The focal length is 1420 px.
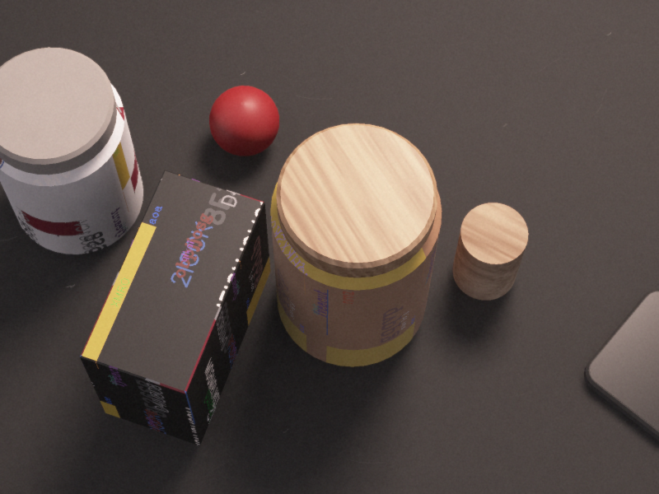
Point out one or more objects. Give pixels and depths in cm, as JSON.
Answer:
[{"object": "box", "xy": [179, 307], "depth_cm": 68.3}, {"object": "jar", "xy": [354, 243], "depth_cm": 64.8}]

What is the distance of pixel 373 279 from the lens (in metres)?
0.66

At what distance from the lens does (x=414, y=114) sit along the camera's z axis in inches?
32.65

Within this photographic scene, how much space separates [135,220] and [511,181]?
0.704 feet

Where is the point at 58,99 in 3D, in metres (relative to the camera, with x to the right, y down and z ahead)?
(-0.134, -0.073, 0.705)

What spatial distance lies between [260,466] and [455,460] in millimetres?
102

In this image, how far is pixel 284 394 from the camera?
75.9 centimetres

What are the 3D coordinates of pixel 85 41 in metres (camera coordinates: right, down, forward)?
(-0.146, -0.123, 0.848)

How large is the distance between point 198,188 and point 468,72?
21.2 cm

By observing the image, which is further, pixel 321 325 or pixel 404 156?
pixel 321 325

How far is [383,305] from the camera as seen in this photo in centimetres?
68.4

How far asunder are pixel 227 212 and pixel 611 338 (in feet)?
0.73

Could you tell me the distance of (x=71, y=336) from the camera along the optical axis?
772 millimetres

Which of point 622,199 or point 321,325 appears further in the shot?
point 622,199

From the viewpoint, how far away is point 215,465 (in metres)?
0.74

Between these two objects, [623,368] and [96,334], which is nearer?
[96,334]

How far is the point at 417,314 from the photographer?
29.04 inches

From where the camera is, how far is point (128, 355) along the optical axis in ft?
2.21
